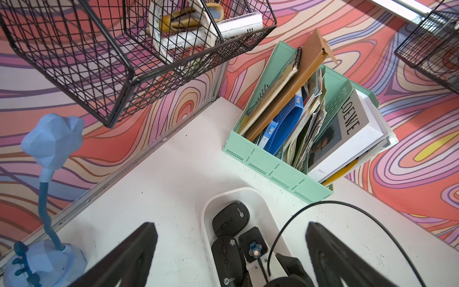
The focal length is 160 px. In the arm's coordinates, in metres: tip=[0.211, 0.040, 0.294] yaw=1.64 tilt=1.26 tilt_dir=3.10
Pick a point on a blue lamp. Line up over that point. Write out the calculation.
Blue lamp: at (49, 139)
Going straight down, the gripper lands at: (176, 283)
Offset right in the picture ≈ -0.151 m
Offset up in the picture ≈ 0.071 m
Picture right, in the arm's axes = (cos(yaw), sin(yaw)) = (cos(1.64), sin(1.64)) = (-0.069, 0.998)
Picture up, in the arm's axes = (-sin(yaw), cos(yaw)) = (-0.998, -0.069)
Move = offset right × picture right + offset up × picture up = -0.151 × (-0.069, 0.998) + 0.071 × (-0.998, -0.069) = (-0.060, -0.156) m
Target = tip + move = (0.211, 0.040) + (-0.060, -0.156) = (0.151, -0.116) m
Length of the move = √((-0.060)² + (-0.156)²) = 0.167 m
Lined up to begin with (within 0.02 m)? 0.167 ≥ 0.02, so no
